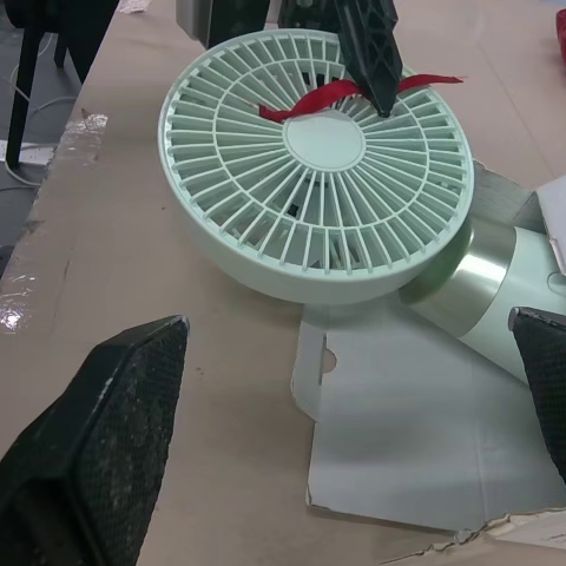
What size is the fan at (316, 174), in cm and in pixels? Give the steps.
Physical span: about 13.3 cm
Opposite edges: (168, 92), (445, 245)
Span in pixels = sqrt((445 - 168)^2 + (245 - 92)^2) = 316 px
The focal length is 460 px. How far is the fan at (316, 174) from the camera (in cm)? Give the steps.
Depth = focal length * physical span / span in pixels = 460 * 13.3 / 316 = 19.4 cm
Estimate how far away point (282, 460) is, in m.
0.206
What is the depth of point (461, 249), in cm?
20.5
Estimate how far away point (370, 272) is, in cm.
17.4
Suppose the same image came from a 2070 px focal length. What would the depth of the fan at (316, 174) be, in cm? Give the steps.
Depth = focal length * physical span / span in pixels = 2070 * 13.3 / 316 = 87.1 cm
